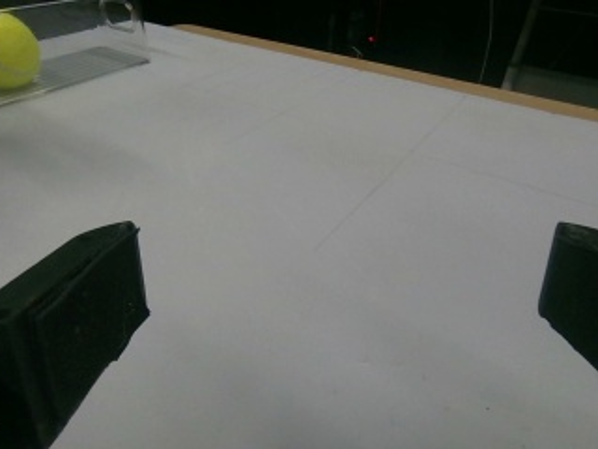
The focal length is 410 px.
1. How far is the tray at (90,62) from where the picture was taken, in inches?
15.8 in
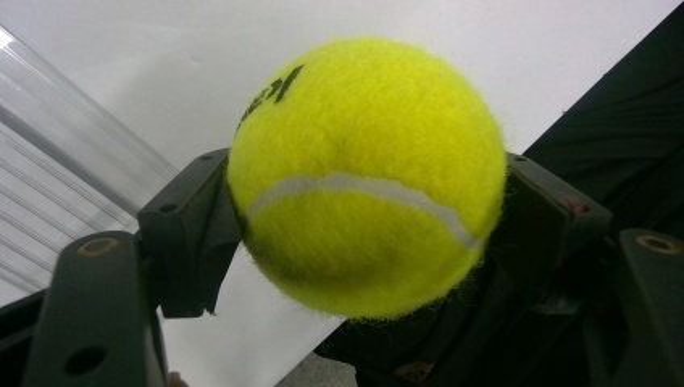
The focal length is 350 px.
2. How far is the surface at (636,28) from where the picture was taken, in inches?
9.1 in
